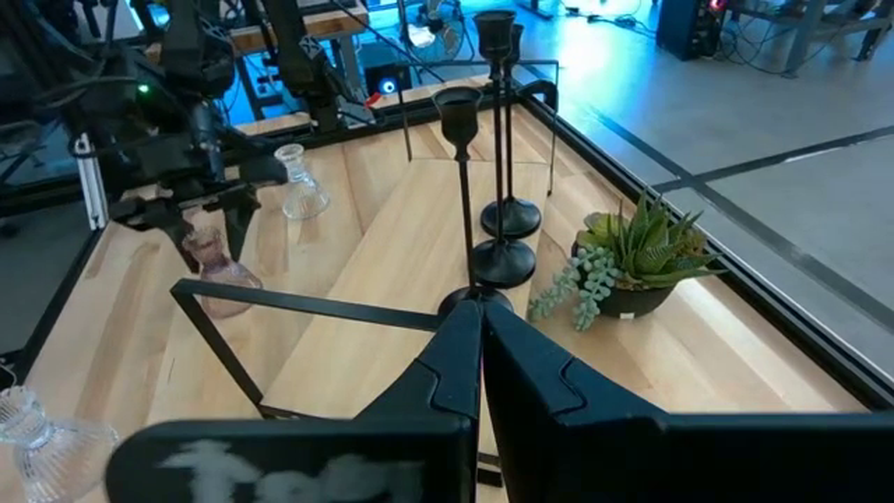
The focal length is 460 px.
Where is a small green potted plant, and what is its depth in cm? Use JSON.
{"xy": [637, 253], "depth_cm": 39.2}
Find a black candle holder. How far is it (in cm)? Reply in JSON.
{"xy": [457, 99], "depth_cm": 37.0}
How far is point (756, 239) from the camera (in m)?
1.733
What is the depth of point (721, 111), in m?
2.572
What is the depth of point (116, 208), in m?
0.486
